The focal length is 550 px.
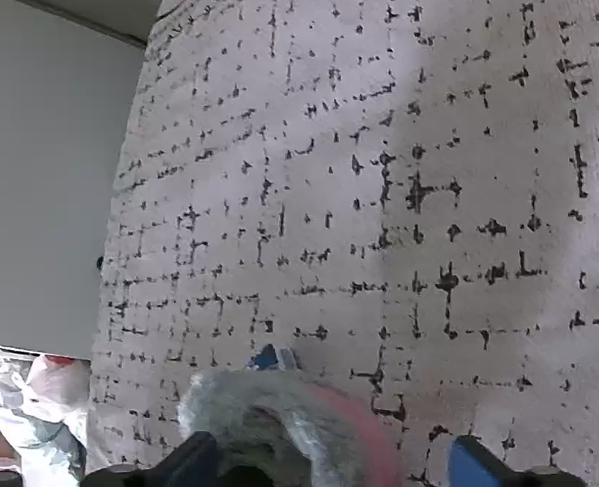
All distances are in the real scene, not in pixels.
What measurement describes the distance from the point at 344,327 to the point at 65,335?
4.148ft

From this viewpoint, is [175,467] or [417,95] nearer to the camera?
[175,467]

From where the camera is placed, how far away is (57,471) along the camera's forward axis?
1486mm

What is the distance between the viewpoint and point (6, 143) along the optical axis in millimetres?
1258

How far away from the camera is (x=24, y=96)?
1296mm

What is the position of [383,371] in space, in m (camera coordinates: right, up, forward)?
(0.038, -0.057, 0.242)

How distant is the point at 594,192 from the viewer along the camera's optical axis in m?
0.181

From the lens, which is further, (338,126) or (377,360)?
(338,126)

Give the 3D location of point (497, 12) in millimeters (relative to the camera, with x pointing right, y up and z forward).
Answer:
(92, 113, 235)

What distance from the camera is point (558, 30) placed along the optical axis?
0.204m

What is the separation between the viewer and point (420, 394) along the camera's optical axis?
8.73 inches

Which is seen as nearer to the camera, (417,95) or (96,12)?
(417,95)

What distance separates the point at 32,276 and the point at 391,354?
1277 millimetres

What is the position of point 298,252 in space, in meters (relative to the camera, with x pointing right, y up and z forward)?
(-0.001, -0.005, 0.309)

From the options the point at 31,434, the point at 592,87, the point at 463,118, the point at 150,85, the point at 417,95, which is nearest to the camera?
the point at 592,87

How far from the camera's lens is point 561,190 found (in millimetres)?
193

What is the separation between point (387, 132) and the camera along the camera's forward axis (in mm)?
270

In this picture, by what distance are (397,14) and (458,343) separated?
0.593 ft

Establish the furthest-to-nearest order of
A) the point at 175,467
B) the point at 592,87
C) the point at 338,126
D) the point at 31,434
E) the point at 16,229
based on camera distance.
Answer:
the point at 31,434 → the point at 16,229 → the point at 338,126 → the point at 592,87 → the point at 175,467

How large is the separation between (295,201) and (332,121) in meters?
0.051

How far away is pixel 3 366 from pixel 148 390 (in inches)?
52.92

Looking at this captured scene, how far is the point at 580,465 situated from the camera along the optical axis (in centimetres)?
15.4

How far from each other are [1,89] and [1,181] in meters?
0.247
